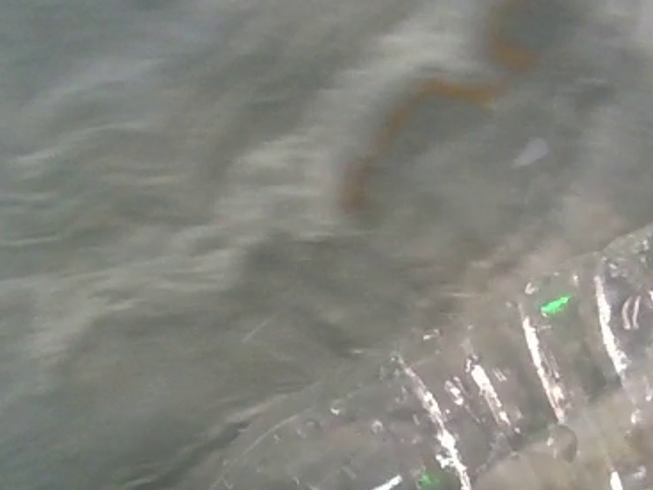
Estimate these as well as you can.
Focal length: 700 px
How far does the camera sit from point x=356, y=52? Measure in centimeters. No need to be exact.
11 cm
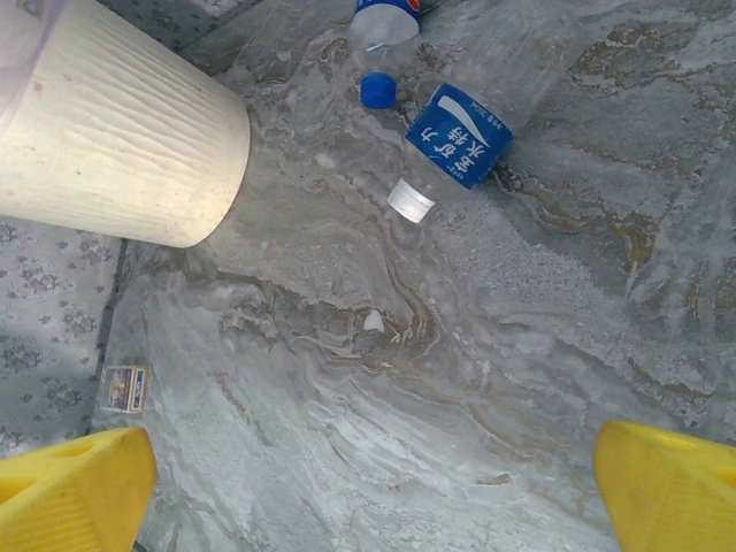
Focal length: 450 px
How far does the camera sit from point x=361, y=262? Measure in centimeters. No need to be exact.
40 cm
